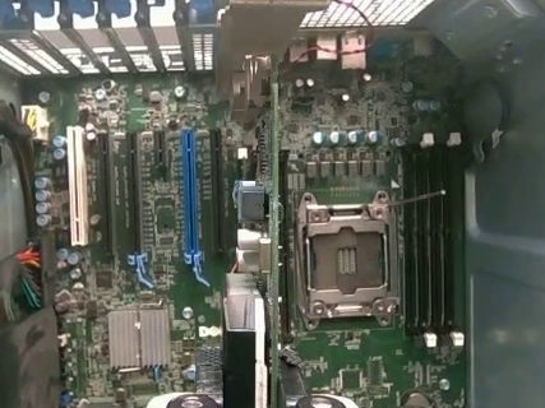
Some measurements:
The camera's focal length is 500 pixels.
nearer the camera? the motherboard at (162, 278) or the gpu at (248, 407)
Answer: The gpu.
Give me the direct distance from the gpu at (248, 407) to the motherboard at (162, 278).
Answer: ~26.3 cm.
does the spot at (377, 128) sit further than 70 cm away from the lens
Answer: No.
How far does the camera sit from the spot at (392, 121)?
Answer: ~38.8 cm.
